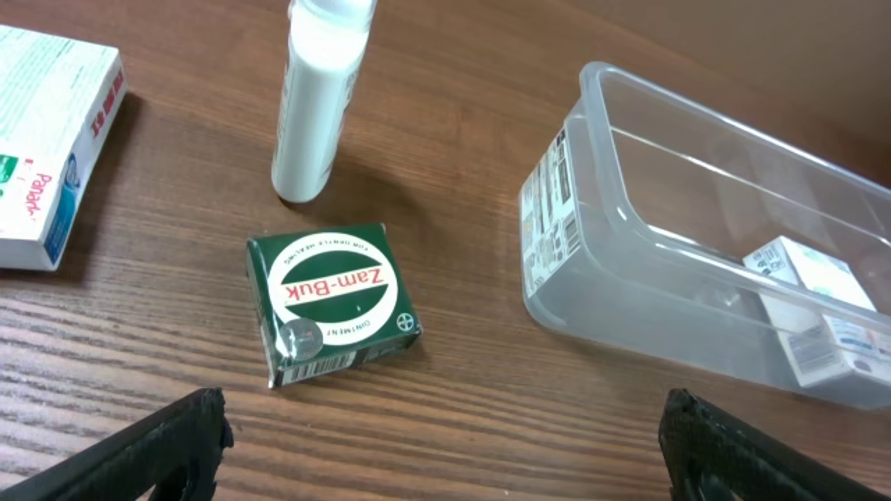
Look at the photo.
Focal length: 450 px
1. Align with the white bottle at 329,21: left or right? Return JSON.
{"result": "left"}
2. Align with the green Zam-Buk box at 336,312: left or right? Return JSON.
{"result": "left"}
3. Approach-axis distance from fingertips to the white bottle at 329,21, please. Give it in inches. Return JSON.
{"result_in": 5.0}
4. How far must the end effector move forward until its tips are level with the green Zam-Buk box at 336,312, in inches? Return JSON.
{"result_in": 3.4}
